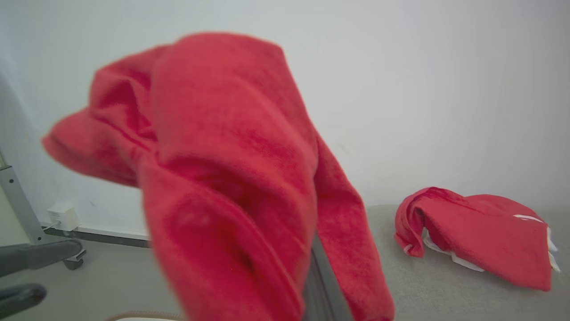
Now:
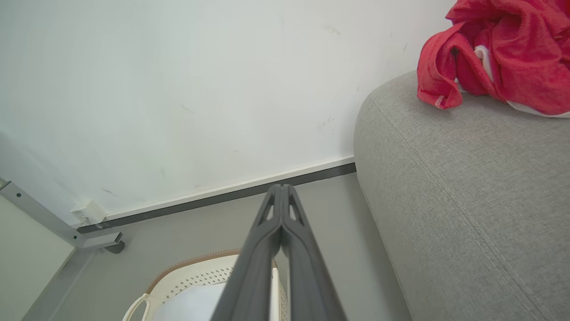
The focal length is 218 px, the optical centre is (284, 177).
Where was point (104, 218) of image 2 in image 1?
[75, 228]
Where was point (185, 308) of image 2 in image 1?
out of view
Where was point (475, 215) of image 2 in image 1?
out of view
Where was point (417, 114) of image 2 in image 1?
[390, 253]
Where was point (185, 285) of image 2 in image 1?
out of view
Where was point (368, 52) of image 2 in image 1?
[367, 174]
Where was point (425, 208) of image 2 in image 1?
out of view
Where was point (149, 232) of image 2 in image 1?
[113, 259]
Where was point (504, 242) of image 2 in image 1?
out of view
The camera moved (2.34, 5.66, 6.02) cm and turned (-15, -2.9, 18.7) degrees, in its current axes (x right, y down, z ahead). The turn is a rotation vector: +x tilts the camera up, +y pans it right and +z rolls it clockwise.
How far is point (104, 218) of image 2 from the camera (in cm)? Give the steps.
In image 1: (75, 228)
Lens distortion: too large to triangulate
Depth by eye ≈ 88.1 cm
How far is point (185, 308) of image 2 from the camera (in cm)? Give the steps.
In image 1: out of view, so can't triangulate
Depth by eye ≈ 49.2 cm
